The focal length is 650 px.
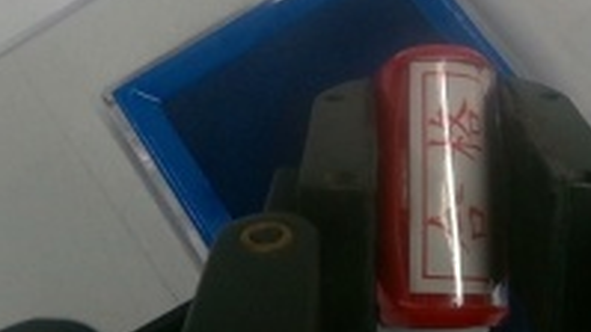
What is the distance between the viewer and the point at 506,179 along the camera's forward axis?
3.65 inches

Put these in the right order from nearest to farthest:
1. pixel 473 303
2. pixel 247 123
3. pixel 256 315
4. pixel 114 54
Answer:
pixel 256 315, pixel 473 303, pixel 247 123, pixel 114 54

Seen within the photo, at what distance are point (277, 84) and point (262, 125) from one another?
0.43 inches

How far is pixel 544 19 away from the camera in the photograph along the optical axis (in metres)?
0.17

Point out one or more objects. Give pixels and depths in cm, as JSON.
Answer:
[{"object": "open blue ink pad box", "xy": [256, 90], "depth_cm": 15.5}, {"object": "red cylindrical stamp", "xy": [435, 188], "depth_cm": 9.3}]

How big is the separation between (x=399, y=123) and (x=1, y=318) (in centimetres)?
11.3

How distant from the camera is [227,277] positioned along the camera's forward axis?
0.07 meters

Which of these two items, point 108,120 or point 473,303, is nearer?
point 473,303

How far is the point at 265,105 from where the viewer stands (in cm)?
15.5

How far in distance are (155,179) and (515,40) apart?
0.329ft

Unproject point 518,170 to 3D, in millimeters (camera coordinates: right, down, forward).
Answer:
(31, 1, 87)

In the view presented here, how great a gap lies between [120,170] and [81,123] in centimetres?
1.7

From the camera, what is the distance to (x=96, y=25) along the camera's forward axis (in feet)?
0.58

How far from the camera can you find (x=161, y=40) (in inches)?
6.94

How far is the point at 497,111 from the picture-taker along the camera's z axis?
0.10m

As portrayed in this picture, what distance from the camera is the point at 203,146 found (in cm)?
15.3

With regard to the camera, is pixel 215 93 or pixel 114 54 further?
pixel 114 54

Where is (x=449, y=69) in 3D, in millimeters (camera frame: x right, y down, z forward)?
(25, -15, 99)
